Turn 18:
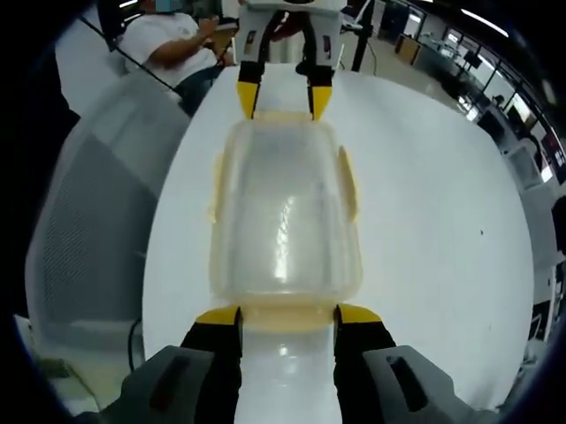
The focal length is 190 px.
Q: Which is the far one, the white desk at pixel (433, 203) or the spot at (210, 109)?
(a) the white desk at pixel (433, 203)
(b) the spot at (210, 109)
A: b
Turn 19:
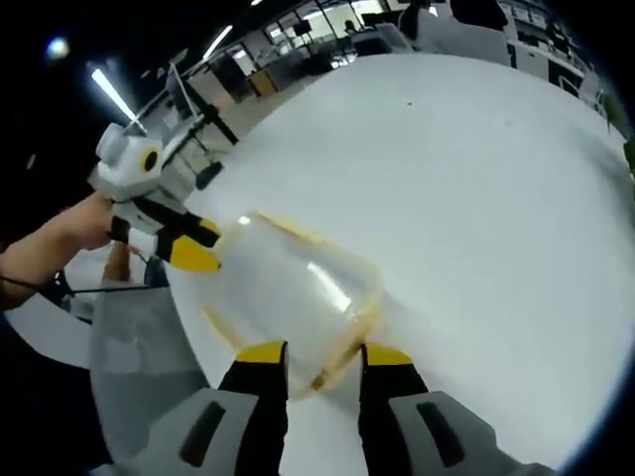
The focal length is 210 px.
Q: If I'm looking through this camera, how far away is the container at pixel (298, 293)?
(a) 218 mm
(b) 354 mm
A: a
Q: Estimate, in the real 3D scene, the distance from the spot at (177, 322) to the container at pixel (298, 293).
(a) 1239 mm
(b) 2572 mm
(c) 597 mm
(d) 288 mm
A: d
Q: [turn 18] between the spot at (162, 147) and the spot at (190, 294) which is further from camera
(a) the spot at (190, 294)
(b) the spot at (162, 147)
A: b
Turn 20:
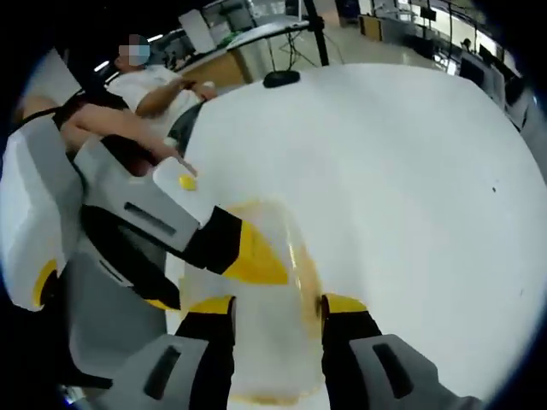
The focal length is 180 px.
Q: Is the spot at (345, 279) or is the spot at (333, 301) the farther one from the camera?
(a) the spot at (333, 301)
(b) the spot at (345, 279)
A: b
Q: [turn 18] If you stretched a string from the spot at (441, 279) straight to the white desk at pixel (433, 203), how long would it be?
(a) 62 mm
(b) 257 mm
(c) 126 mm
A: c
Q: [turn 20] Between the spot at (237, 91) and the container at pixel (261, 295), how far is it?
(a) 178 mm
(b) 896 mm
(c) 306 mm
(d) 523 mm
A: d
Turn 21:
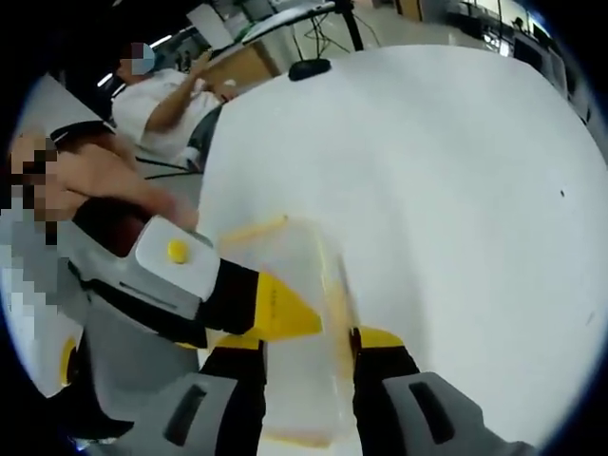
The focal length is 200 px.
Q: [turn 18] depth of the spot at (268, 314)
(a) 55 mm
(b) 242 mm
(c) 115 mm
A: c
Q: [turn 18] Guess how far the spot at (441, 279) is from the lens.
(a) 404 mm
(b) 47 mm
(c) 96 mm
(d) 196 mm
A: d
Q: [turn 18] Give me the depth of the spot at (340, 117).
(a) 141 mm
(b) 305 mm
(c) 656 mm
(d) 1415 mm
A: b
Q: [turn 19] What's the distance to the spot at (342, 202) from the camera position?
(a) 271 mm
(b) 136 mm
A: a
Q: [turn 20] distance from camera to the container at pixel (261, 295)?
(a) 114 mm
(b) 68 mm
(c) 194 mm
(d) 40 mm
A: c
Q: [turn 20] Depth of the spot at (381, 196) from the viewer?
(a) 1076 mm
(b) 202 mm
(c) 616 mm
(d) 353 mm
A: b
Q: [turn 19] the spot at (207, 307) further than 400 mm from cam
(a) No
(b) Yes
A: a
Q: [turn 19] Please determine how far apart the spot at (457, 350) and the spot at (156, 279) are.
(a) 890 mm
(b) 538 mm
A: a
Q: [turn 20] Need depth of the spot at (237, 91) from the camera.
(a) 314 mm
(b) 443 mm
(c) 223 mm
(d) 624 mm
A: b
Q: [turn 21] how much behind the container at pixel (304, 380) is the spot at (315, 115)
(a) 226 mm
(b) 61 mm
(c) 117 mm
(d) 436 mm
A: c
